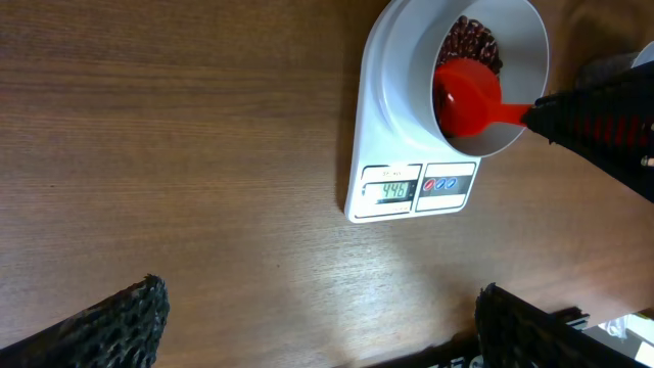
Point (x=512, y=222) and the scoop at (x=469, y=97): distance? 28.3 centimeters
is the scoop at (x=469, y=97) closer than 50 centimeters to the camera Yep
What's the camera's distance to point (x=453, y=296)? 44.5 centimeters
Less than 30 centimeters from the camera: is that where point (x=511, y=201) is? Nope
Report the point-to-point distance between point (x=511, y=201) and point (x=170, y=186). 40.6 centimeters
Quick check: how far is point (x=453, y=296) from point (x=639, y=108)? 34.6 centimeters
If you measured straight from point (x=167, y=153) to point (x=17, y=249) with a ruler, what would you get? 12.1 centimeters
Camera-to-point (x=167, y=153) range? 25.3 centimeters
